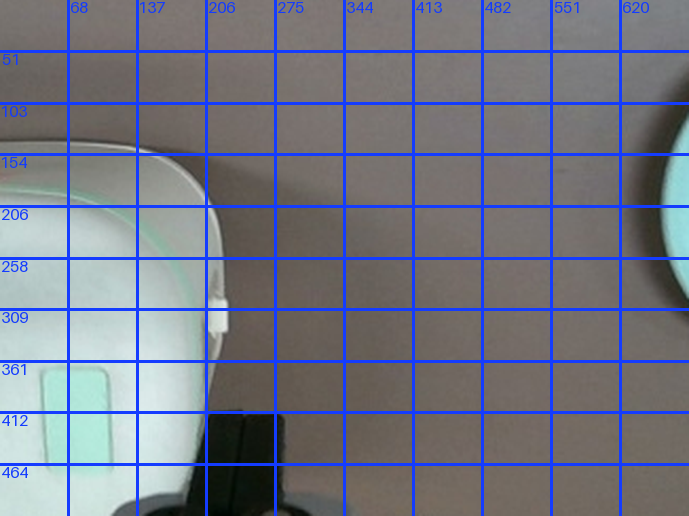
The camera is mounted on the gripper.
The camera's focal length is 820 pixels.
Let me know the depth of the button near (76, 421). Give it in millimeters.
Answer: 306 mm
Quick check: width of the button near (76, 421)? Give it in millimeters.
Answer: 25 mm
